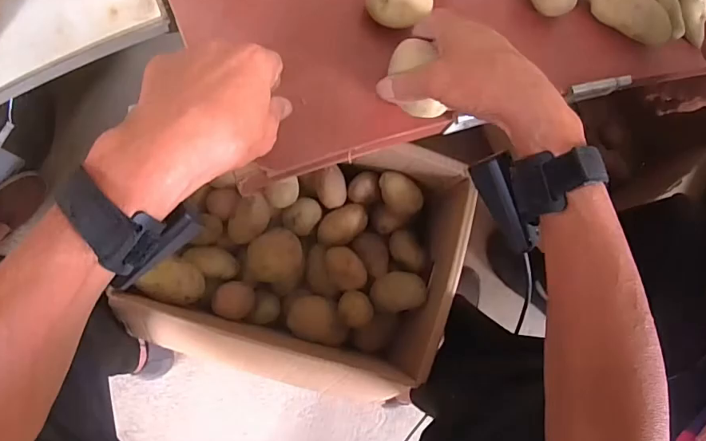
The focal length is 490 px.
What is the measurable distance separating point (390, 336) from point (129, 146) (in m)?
0.560

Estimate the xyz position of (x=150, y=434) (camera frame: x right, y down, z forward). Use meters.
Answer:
(-0.336, 0.365, 0.725)

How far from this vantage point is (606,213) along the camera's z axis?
27.0 cm

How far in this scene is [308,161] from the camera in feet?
1.318

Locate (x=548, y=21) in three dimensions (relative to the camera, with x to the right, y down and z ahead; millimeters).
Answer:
(228, -223, 485)

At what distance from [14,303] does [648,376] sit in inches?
13.91

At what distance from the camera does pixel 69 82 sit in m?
0.717

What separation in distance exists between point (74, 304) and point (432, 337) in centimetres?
44.2

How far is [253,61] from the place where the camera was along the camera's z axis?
0.280m

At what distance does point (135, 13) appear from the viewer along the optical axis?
0.409m

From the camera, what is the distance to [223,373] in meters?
0.750

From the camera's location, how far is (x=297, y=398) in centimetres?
76.6

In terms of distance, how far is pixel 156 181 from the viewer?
227 mm

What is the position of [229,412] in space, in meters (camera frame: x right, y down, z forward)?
(-0.198, 0.318, 0.750)

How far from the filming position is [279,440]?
760 millimetres
